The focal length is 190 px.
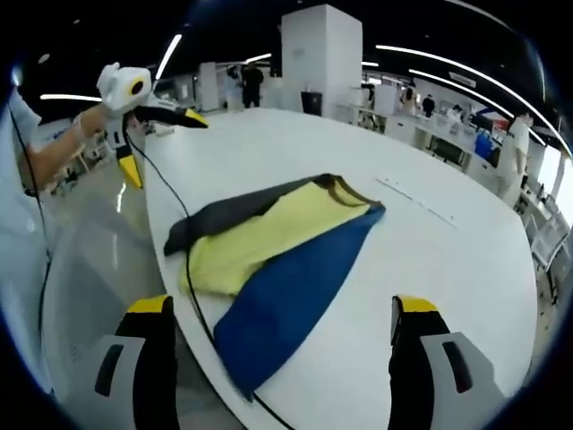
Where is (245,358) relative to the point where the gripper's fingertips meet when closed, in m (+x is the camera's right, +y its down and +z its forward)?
(-0.051, 0.101, 0.034)

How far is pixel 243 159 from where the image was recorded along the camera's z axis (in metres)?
0.61

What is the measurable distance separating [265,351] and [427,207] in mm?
496

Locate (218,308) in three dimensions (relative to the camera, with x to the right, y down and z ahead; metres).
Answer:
(-0.088, 0.127, 0.227)

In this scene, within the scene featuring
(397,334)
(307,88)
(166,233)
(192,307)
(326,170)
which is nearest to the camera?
(397,334)

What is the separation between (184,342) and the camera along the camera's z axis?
0.19m

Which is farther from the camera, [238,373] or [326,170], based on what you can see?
[326,170]

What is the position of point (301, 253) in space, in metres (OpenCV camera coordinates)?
(0.028, 0.056, 0.279)

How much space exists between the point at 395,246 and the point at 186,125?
0.43m

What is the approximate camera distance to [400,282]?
0.25m

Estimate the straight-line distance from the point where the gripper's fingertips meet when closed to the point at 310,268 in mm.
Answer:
143

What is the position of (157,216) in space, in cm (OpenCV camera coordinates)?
(-29.8, 0.2, 38.2)

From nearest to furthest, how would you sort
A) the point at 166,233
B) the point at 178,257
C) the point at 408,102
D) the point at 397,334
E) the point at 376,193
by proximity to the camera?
the point at 397,334 → the point at 178,257 → the point at 166,233 → the point at 376,193 → the point at 408,102

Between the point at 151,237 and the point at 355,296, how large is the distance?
1.326ft

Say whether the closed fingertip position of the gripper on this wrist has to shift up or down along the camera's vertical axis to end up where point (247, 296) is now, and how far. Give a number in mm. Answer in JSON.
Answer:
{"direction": "down", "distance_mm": 49}

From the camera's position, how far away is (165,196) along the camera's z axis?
0.45 meters

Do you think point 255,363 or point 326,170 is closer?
point 255,363

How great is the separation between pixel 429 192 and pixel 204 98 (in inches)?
276.80

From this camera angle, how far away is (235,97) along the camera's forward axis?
3998 mm

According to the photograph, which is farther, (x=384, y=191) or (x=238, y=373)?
(x=384, y=191)

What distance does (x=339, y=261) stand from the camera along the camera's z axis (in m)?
0.28

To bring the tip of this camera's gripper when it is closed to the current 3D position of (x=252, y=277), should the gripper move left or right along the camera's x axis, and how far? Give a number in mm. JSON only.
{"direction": "left", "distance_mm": 53}

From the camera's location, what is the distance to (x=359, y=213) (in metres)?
0.34

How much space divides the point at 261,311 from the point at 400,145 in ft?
3.34

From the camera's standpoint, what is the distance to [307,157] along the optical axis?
0.62 m

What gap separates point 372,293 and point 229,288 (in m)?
0.20

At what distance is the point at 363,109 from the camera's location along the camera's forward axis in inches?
82.32
